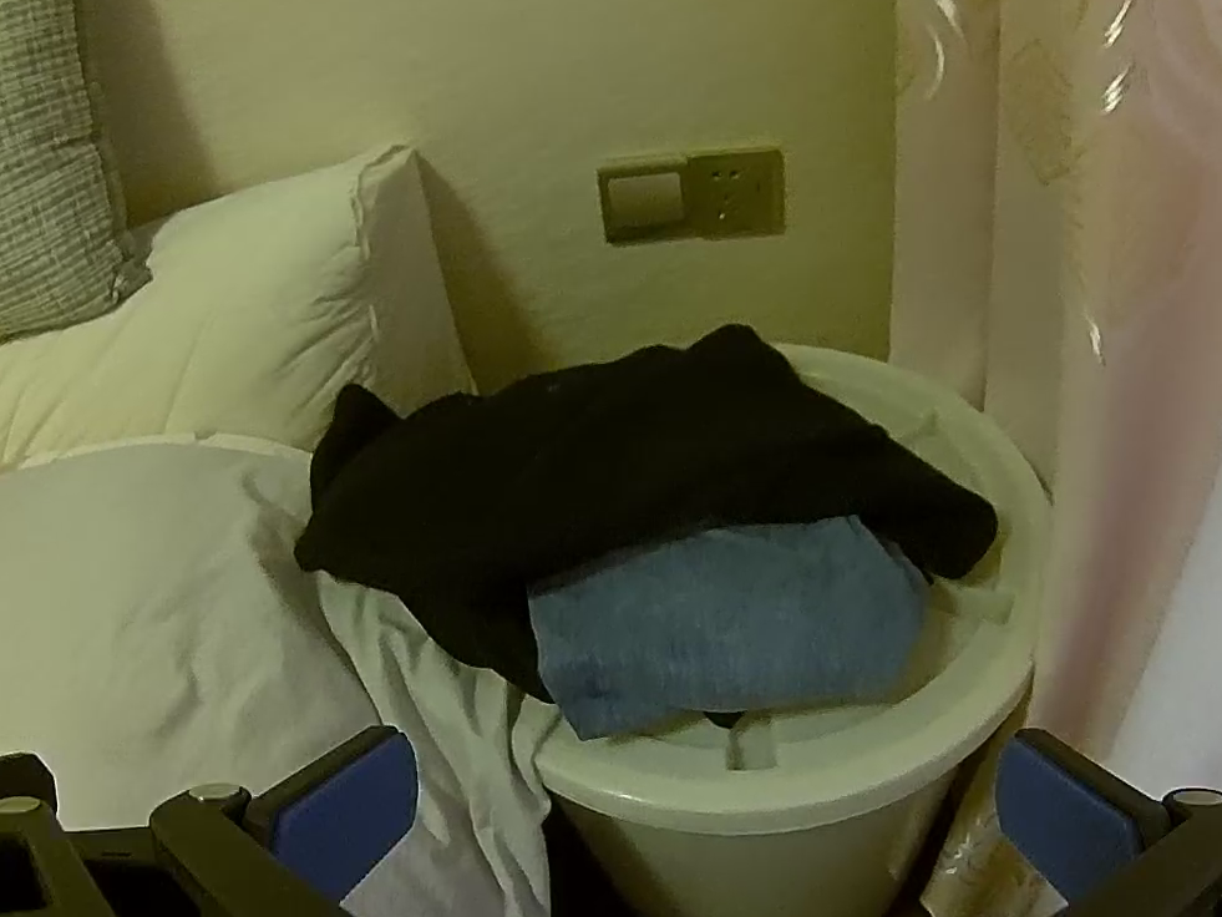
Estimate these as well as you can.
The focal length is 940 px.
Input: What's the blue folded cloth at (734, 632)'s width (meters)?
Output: Just about 0.116 meters.
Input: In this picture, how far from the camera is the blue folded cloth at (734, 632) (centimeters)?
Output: It's roughly 55.8 centimeters from the lens.
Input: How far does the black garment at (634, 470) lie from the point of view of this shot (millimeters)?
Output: Somewhere near 610 millimeters.
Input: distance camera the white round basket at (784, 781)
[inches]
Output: 22.0 inches.
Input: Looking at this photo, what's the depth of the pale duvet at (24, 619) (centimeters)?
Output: Around 54.9 centimeters.
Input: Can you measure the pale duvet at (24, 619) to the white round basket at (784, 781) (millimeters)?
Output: Close to 552 millimeters.
